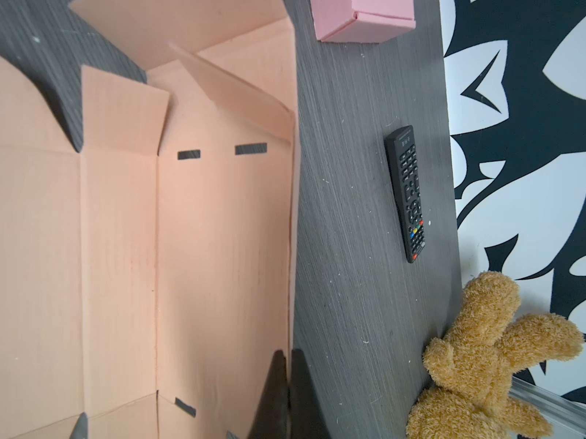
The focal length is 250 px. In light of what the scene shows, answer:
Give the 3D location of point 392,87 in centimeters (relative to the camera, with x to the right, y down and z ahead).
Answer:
(12.4, -15.6, 31.4)

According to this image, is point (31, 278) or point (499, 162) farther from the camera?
point (499, 162)

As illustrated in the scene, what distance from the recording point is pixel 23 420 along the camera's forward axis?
0.399ft

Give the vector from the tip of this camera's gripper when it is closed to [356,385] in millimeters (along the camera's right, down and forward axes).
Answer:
(82, 144, 215)

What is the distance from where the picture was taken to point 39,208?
0.398ft

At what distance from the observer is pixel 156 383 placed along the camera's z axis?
16.7 cm

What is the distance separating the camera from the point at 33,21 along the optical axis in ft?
0.392

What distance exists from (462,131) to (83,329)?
56.9cm

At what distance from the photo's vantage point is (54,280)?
126 millimetres

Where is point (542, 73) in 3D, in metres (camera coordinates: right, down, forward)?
(0.356, -0.195, 0.361)

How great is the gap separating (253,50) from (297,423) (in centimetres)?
12.7

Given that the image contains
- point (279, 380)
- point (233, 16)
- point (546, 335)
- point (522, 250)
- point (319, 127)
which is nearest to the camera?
point (279, 380)

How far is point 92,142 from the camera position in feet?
0.435

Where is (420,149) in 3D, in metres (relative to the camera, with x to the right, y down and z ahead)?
(0.189, -0.098, 0.371)

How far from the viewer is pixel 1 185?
11.2 cm

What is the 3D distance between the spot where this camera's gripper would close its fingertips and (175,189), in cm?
11.1

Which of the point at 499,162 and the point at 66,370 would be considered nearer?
the point at 66,370

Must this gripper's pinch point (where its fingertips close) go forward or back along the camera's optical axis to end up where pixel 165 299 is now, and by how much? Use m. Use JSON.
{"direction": "forward", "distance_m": 0.065}

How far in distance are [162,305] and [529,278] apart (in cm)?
61.9

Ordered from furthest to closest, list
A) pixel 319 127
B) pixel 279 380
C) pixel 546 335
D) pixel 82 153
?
pixel 546 335 → pixel 319 127 → pixel 82 153 → pixel 279 380

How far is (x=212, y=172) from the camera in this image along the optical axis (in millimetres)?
134

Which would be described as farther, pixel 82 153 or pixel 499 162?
pixel 499 162

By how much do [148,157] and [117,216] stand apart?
0.038 metres

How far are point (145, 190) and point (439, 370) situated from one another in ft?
1.567

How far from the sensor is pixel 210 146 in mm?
134

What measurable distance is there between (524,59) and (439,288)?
1.159 ft

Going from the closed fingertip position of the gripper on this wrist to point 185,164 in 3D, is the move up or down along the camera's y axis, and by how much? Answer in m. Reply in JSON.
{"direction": "up", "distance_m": 0.082}
